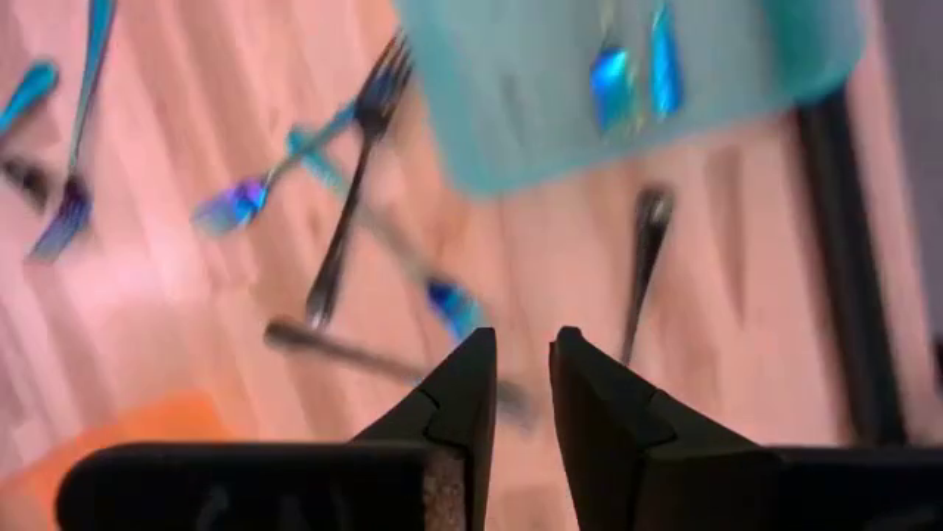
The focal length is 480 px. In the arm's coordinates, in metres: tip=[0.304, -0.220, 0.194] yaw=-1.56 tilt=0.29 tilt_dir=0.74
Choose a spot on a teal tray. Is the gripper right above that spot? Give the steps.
Teal tray: at (503, 50)
Spot straight below the gripper: (554, 253)
Offset right in the image ≈ -0.032 m
Offset up in the image ≈ 0.120 m
Image right, in the arm's axes = (cos(yaw), sin(yaw)) = (cos(-1.56), sin(-1.56)) = (0.011, -1.000)
Image up, in the arm's axes = (-sin(yaw), cos(yaw)) = (1.000, 0.011)
Move = offset right * image right + offset up * image up = -0.032 * (0.011, -1.000) + 0.120 * (1.000, 0.011) = (0.120, 0.033) m
Goal = tip + move = (0.304, -0.220) + (0.120, 0.033) = (0.424, -0.187) m
Distance to move = sqrt(0.120^2 + 0.033^2) = 0.124 m
Lined up (within 0.02 m)? 0.124 >= 0.02, so no
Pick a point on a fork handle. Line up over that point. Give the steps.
Fork handle: at (326, 286)
Spot straight below the gripper: (554, 253)
Offset right in the image ≈ -0.158 m
Offset up in the image ≈ -0.027 m
Image right, in the arm's axes = (cos(yaw), sin(yaw)) = (cos(-1.56), sin(-1.56)) = (0.011, -1.000)
Image up, in the arm's axes = (-sin(yaw), cos(yaw)) = (1.000, 0.011)
Move = offset right * image right + offset up * image up = -0.158 * (0.011, -1.000) + (-0.027) * (1.000, 0.011) = (-0.029, 0.158) m
Goal = tip + move = (0.304, -0.220) + (-0.029, 0.158) = (0.275, -0.062) m
Distance to move = sqrt((-0.029)^2 + 0.158^2) = 0.161 m
Lined up before the move (within 0.02 m)? 0.161 >= 0.02, so no
